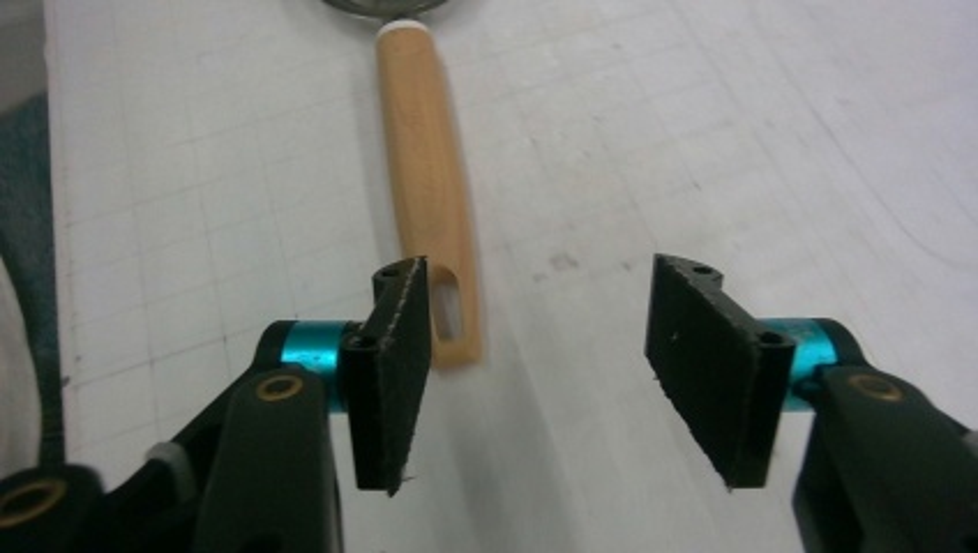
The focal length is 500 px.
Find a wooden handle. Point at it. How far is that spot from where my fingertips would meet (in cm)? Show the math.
Where the fingertips would meet: pixel (527, 305), depth ~ 11.2 cm
Wooden handle: pixel (427, 183), depth ~ 15.8 cm
Forward = object depth - fingertip depth = 15.8 - 11.2 = 4.6 cm
Right of the fingertips ~ -2.8 cm
Down from the fingertips ~ -3.6 cm
Distance = sqrt(forward**2 + right**2 + down**2) = sqrt(4.6**2 + (-2.8)**2 + (-3.6)**2) = 6.5 cm
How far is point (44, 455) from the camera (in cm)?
14.9
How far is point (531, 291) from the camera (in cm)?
16.3
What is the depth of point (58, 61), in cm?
20.1
